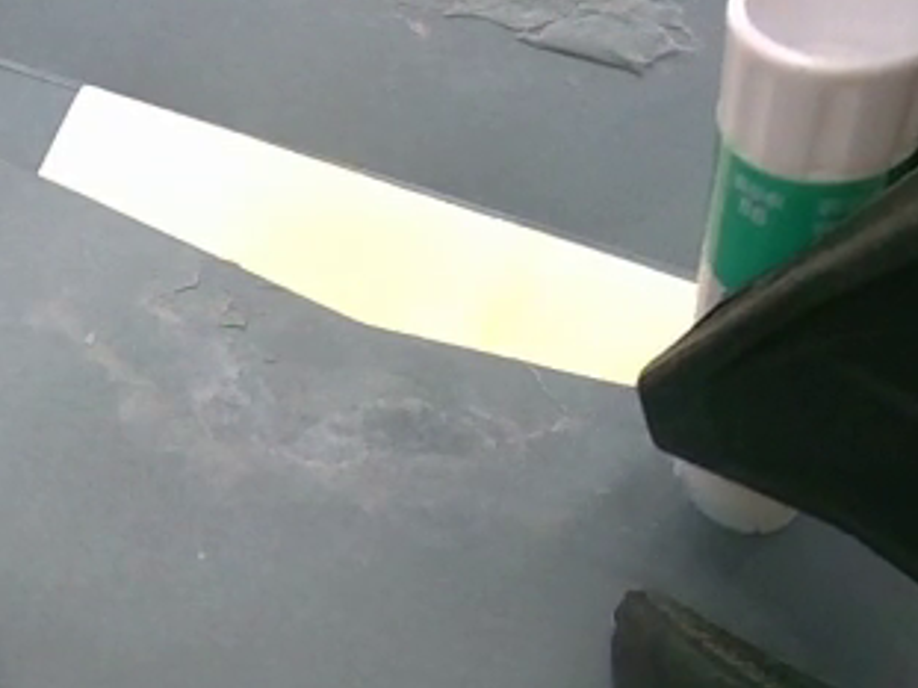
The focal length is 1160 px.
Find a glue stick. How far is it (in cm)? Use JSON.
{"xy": [836, 51], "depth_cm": 10.0}
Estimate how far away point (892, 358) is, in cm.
10.1
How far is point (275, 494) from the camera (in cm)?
16.1
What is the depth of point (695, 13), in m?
0.181
